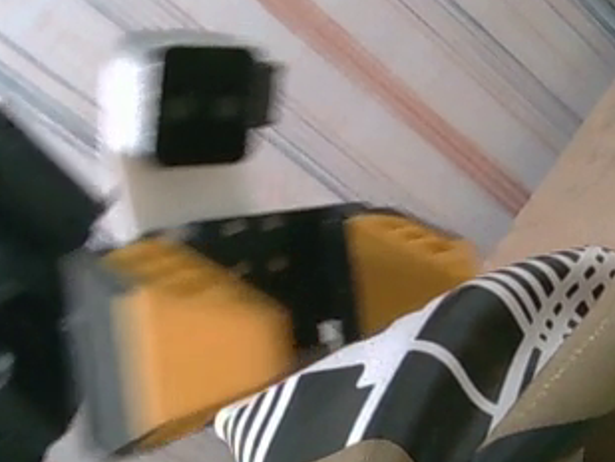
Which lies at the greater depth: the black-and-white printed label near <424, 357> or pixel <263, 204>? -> Pixel <263, 204>.
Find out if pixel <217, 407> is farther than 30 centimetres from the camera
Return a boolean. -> False
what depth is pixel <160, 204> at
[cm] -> 26.4 centimetres.
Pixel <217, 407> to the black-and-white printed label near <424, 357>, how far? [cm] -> 12.1 centimetres.
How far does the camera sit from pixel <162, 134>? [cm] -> 25.5 centimetres.
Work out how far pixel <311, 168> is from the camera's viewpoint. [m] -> 0.816 metres.
